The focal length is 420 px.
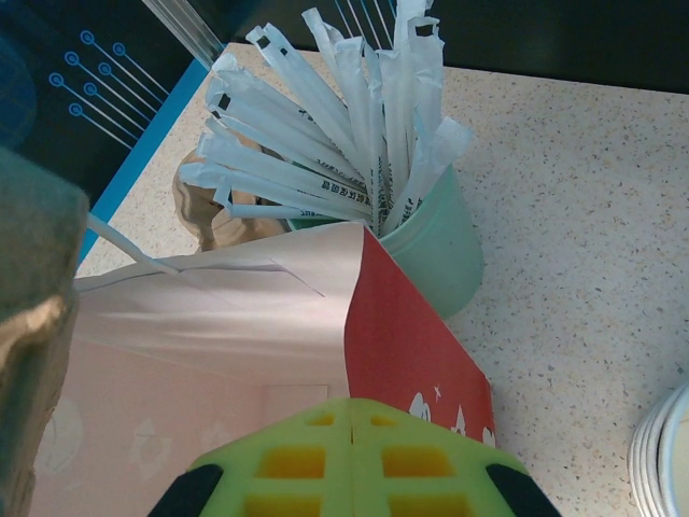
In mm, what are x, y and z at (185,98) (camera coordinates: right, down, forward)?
(-267, -273, 696)

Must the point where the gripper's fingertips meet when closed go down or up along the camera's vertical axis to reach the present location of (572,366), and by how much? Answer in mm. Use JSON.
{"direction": "down", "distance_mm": 41}

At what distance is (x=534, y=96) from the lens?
40.1cm

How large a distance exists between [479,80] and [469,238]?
0.721ft

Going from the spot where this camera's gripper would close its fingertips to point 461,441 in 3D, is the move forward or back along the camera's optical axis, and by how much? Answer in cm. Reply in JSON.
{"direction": "back", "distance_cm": 2.3}

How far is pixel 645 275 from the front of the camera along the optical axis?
307 millimetres

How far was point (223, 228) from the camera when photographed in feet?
1.226

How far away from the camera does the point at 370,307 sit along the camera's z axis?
0.387ft

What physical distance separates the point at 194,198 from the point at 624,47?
397 millimetres

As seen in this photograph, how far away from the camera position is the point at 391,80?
0.713ft

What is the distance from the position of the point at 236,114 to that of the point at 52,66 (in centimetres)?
50.0

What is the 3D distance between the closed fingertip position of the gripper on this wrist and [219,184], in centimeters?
16.0

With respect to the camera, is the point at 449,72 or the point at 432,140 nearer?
the point at 432,140

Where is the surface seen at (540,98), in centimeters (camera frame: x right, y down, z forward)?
(18.5, -15.6, 39.7)

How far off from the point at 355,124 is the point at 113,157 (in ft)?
1.866

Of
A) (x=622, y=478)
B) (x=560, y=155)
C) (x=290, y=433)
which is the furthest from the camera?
(x=560, y=155)

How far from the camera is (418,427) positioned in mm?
75

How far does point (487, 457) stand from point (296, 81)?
0.228 metres

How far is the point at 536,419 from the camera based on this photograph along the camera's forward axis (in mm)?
302

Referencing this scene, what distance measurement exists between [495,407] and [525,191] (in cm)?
18.6

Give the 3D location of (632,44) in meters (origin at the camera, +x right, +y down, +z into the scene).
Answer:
(0.229, -0.174, 0.333)

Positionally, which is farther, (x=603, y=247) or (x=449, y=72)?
(x=449, y=72)

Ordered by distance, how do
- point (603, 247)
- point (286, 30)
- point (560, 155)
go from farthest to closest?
point (286, 30) > point (560, 155) > point (603, 247)

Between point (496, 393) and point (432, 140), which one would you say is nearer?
point (432, 140)

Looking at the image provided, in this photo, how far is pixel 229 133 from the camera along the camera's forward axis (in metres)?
0.240

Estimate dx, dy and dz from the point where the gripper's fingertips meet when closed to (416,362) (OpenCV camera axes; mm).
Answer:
(23, 0, 54)

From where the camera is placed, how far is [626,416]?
0.921ft
